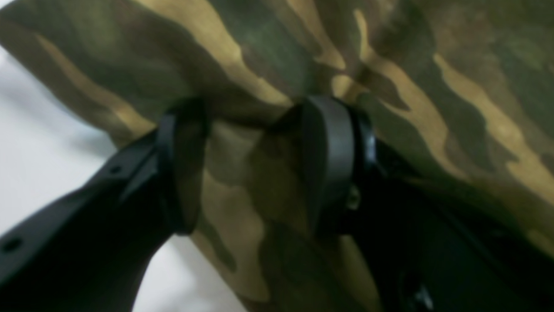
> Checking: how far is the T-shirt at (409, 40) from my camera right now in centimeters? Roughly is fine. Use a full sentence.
Along the camera's viewing axis, the T-shirt at (409, 40) is 12 cm out.
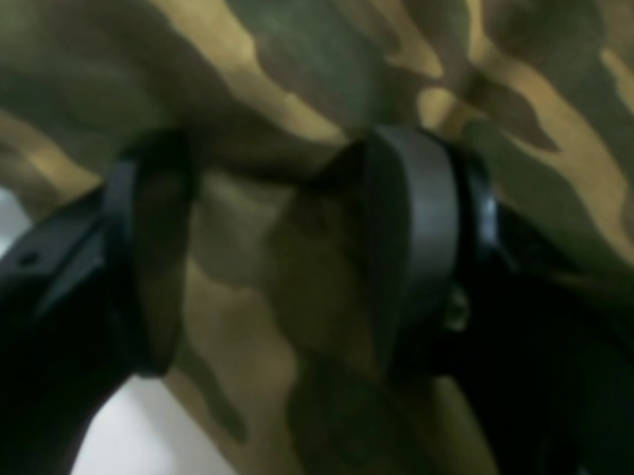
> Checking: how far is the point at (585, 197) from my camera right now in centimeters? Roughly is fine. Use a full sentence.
Along the camera's viewing axis, the point at (585, 197) is 13 cm out.
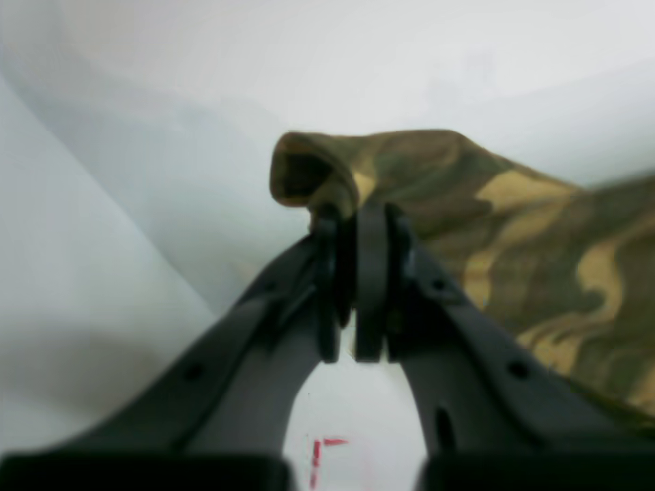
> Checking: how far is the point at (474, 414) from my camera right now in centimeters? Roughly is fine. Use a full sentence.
Along the camera's viewing axis, the point at (474, 414) is 6 cm out.
